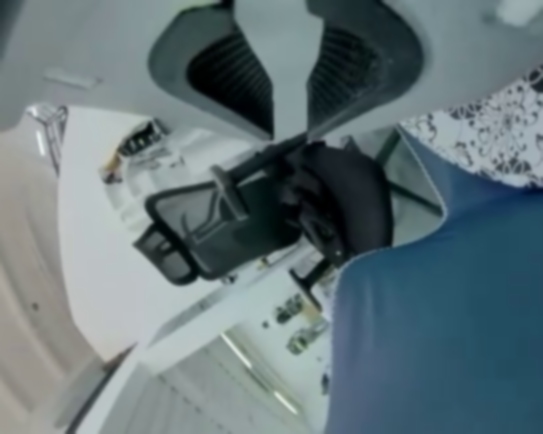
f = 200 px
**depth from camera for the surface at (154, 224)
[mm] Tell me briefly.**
Close to 722 millimeters.

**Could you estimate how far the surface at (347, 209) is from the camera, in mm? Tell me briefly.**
The surface at (347, 209) sits about 531 millimeters away.

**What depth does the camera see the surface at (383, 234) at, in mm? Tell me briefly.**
About 471 millimeters from the camera.

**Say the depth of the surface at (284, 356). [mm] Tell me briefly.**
Around 4204 millimeters.

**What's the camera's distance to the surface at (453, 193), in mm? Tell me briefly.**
244 millimeters.

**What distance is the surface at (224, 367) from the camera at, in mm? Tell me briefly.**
About 3409 millimeters.

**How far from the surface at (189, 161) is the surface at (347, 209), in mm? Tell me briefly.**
2207 millimeters

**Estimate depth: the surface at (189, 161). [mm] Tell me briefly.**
Roughly 2285 millimeters from the viewpoint.

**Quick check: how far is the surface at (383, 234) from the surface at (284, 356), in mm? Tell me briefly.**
Close to 5017 millimeters.

